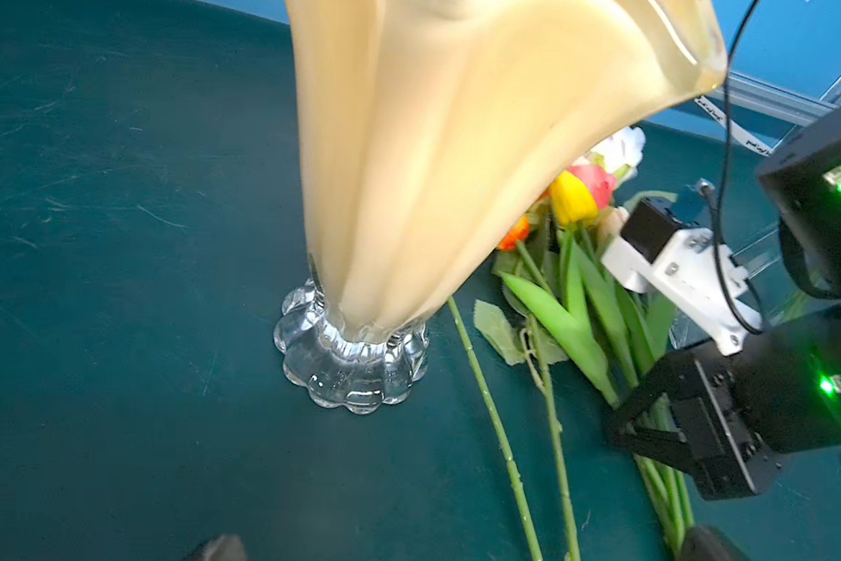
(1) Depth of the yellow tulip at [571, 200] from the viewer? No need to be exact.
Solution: 0.36 metres
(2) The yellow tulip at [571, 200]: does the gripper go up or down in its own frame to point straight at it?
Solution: down
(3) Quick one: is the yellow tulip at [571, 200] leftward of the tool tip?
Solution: no
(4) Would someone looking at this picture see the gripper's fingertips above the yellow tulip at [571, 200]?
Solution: no
